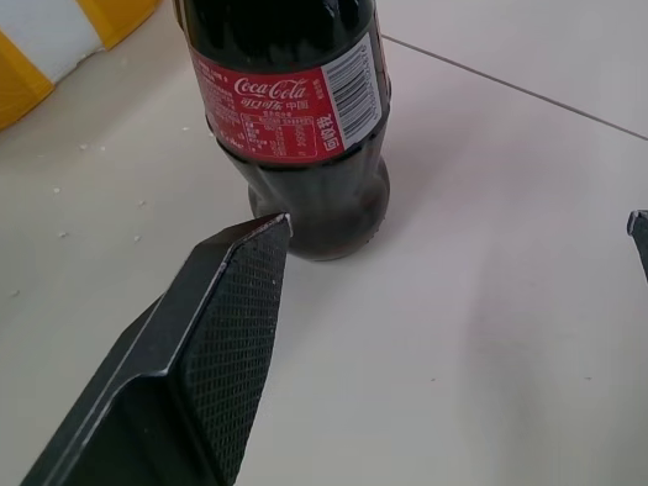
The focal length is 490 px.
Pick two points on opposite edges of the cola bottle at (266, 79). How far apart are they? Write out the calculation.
Physical size ≈ 4.9 cm
Opposite edges: (200, 89), (385, 62)
Apparent size = sqrt((385 - 200)^2 + (89 - 62)^2) = 187 px
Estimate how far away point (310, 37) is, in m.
0.110
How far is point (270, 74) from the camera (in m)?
0.114
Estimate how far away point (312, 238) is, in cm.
18.4
